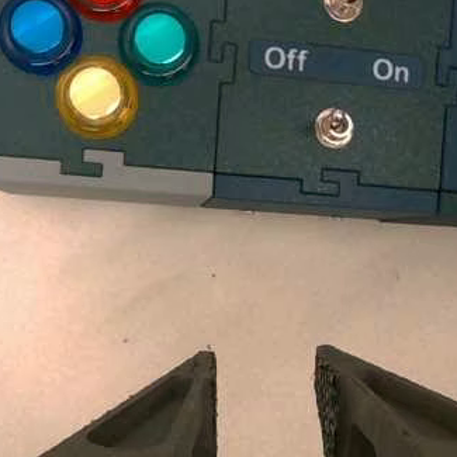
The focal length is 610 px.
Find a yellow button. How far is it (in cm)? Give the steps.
Position in the image: (97, 89)
Edge pixels: (97, 56), (97, 138)
Apparent span = 138 − 56 = 82 px
True span ≈ 3.2 cm
Distance from the camera = focal length × true span ÷ apparent span = 610 × 3.2 ÷ 82 = 23.8 cm
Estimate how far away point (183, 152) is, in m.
0.252
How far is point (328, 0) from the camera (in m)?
0.256
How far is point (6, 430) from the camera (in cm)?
33.3
